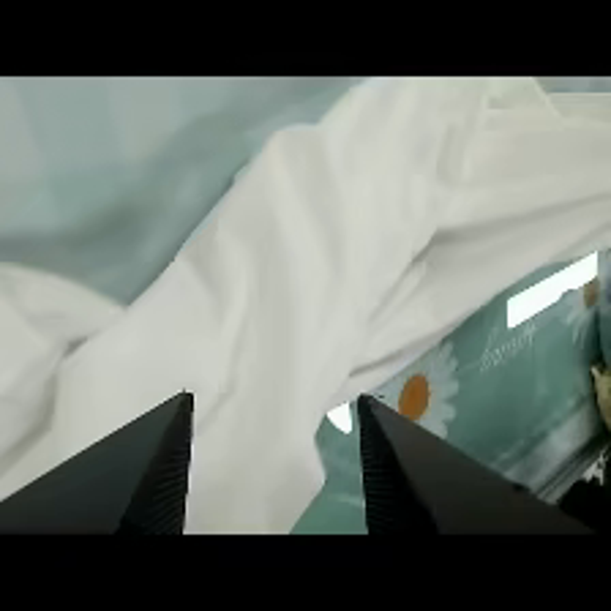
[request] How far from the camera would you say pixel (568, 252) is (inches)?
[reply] 25.0
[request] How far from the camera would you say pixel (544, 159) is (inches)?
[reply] 22.3
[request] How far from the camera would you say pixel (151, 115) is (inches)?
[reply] 12.0
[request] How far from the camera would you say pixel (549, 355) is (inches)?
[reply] 25.2
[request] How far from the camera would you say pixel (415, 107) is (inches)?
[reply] 17.1
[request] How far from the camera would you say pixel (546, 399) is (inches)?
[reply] 25.6
